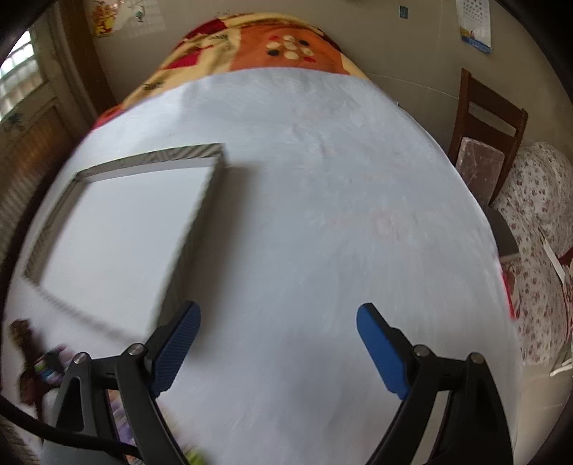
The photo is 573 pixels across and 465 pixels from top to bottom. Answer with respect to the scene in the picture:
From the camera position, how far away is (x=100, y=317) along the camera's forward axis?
0.540ft

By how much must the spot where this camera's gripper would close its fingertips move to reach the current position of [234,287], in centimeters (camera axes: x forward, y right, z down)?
(5.1, -3.6, 0.0)

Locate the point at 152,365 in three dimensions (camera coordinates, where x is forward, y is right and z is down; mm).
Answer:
(62, -46, 44)

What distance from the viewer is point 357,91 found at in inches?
11.76

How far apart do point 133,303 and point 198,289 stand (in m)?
0.072

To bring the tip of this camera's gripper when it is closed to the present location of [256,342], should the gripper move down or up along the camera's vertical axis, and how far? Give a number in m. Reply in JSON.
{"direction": "down", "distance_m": 0.038}

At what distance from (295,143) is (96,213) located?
1.015 feet

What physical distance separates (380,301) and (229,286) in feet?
0.419

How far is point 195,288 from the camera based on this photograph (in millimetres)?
182

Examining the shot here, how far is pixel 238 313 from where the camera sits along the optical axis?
0.168 metres

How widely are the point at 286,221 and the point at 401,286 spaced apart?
0.124m

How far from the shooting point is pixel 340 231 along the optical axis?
0.659 ft

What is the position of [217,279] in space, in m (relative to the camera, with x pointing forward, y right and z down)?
(0.185, -0.051, 0.030)

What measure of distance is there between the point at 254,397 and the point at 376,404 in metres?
0.094

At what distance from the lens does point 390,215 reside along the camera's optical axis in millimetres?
207

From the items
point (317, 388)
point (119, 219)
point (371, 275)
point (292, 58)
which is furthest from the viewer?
point (292, 58)

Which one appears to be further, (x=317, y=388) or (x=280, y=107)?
(x=280, y=107)

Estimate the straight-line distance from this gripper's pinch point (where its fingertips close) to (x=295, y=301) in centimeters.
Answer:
4.5

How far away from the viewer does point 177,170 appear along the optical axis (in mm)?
263

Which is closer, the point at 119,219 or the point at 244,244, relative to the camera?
the point at 244,244

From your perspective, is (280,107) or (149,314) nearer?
(149,314)

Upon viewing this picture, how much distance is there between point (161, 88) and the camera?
32.7cm

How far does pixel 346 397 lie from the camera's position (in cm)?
12.8

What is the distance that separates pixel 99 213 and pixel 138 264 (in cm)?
14.4

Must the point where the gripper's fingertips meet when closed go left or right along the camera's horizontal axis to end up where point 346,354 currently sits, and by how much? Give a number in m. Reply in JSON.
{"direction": "right", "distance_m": 0.051}

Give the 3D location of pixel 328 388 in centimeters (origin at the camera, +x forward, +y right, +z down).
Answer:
(13.3, 3.8, 10.6)

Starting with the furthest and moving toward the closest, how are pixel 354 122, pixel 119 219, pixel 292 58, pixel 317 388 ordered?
pixel 292 58 → pixel 354 122 → pixel 119 219 → pixel 317 388
